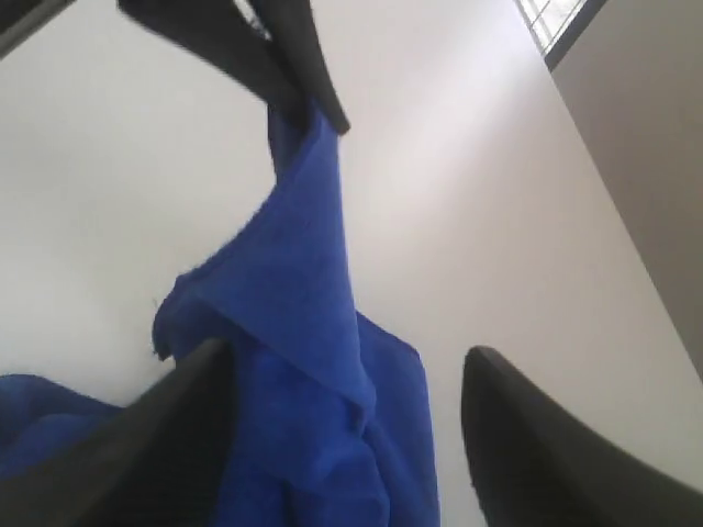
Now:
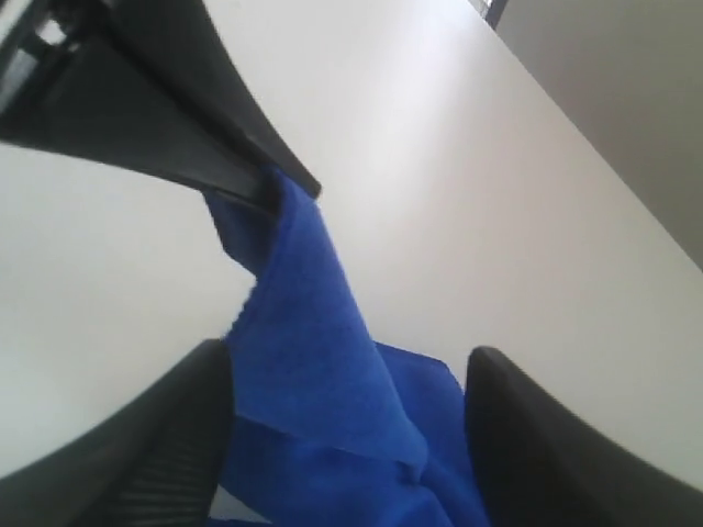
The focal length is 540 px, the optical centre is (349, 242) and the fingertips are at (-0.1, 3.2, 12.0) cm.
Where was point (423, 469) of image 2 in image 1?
[367, 421]
